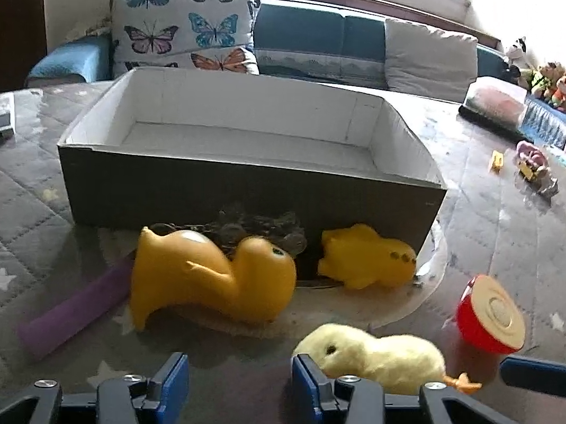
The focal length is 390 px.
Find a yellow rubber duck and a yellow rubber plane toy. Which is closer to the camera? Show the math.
Yellow rubber duck: pixel (213, 276), depth ≈ 20.6 cm
Yellow rubber plane toy: pixel (367, 258), depth ≈ 25.9 cm
Depths: 20.6 < 25.9
Answer: yellow rubber duck
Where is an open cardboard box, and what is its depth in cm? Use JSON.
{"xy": [250, 191], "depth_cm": 26.1}
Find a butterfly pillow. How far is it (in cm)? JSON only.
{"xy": [187, 33], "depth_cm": 141.8}
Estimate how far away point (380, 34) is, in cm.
172.2
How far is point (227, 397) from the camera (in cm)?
20.3
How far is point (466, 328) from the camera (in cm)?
22.4
